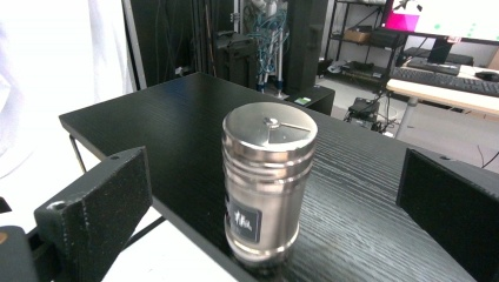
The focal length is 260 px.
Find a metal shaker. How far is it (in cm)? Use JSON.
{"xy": [268, 128], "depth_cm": 10.8}
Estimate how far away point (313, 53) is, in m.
2.351
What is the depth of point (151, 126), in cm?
25.7
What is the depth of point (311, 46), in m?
2.275
